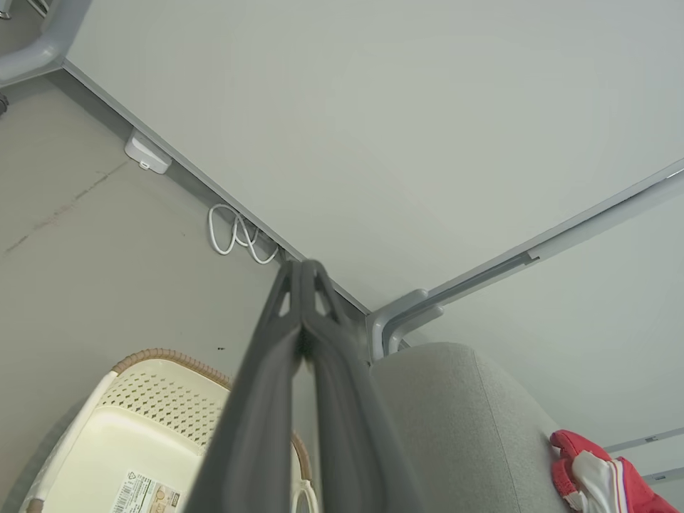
Could you figure out which of the point at (105, 231) and the point at (509, 320) is farther away? Answer: point at (509, 320)
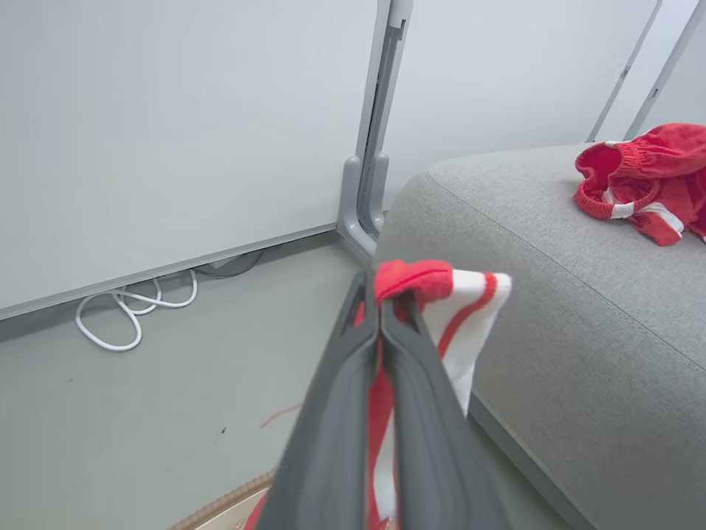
Could you figure out which of the point at (6, 486) and the point at (643, 385) is farther away? Answer: point at (6, 486)
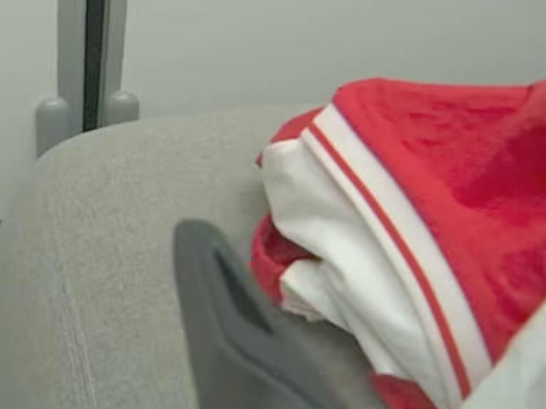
Could you figure out which of the point at (0, 75) and the point at (335, 160) is farther away? Answer: point at (0, 75)
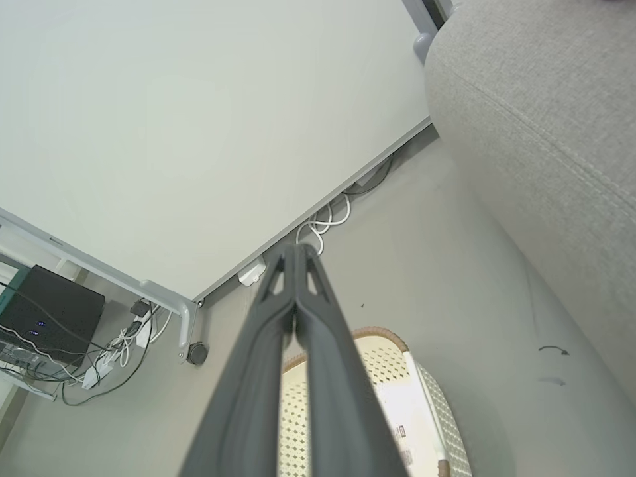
Could you figure out which of the point at (8, 448) and the point at (129, 356) is farther away? Answer: point at (8, 448)
